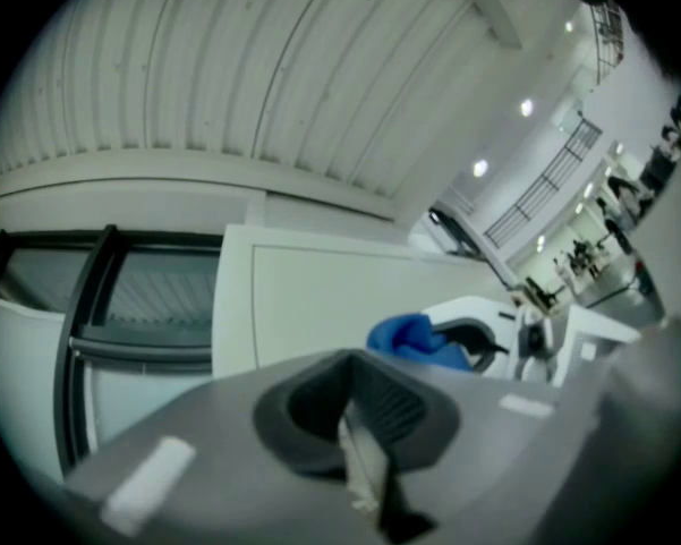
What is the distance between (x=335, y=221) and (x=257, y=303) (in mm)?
1080

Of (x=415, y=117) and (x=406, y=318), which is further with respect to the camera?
(x=415, y=117)

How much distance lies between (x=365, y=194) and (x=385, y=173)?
0.26 metres

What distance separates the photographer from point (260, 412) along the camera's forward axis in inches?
1.59

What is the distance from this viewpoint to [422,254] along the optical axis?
1.073 feet

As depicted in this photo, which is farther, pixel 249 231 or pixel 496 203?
pixel 496 203

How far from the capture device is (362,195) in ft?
4.25

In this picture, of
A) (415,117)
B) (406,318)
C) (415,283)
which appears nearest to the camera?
(406,318)

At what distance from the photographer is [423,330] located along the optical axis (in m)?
0.11

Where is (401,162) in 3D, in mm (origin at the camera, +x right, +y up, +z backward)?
(512, 931, -1235)

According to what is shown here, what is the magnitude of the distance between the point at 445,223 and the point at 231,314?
5014 mm

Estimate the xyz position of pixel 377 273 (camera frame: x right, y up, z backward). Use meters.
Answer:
(0.051, -0.002, -0.228)

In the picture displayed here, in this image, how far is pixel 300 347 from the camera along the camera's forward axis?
13.1 cm

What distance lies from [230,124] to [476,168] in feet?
18.26

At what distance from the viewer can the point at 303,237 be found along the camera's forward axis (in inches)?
8.13

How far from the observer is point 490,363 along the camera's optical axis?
0.09 metres

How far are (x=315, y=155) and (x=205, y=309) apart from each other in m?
1.20

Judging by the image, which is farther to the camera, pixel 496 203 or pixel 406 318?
pixel 496 203

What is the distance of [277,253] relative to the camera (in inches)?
6.94

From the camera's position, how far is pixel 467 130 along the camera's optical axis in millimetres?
848

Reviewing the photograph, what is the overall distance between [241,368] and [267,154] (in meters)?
1.25

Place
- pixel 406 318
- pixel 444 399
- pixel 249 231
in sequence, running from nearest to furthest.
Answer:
pixel 444 399 → pixel 406 318 → pixel 249 231

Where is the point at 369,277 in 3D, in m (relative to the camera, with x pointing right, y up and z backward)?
(0.038, -0.006, -0.217)
